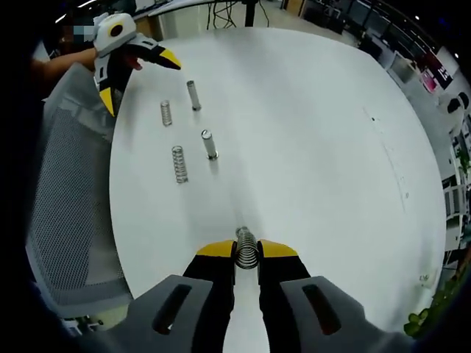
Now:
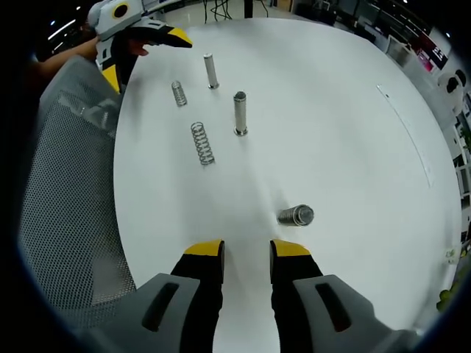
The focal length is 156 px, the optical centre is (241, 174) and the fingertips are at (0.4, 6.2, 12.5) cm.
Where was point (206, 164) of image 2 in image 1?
[180, 182]
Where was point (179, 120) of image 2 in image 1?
[163, 139]
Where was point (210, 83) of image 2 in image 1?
[193, 105]
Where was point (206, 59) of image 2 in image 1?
[189, 85]
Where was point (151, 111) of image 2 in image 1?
[142, 126]
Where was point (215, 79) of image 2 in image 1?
[198, 103]
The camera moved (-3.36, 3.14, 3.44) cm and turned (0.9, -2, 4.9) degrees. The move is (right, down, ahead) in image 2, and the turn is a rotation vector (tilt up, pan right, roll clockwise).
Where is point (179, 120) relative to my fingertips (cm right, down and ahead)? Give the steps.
In image 1: (163, 139)
Lens distortion: too large to triangulate
Depth by eye ≈ 18.8 cm
Right of the camera ≈ -8.3 cm
Down from the camera ≈ -7.3 cm
Offset = (right, down, depth) − fingertips = (-8.3, -7.3, 18.8) − (0.4, 6.2, 12.5) = (-8.7, -13.5, 6.3) cm
Would closing now pinch that exact spot? no
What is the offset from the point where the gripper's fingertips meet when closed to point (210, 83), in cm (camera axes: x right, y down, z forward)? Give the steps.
In image 1: (193, 105)
Lens distortion: too large to triangulate
Depth by eye ≈ 19.9 cm
Right of the camera ≈ -4.5 cm
Down from the camera ≈ -13.5 cm
Offset = (right, down, depth) − fingertips = (-4.5, -13.5, 19.9) − (0.4, 6.2, 12.5) = (-4.9, -19.7, 7.4) cm
Would closing now pinch that exact spot? no
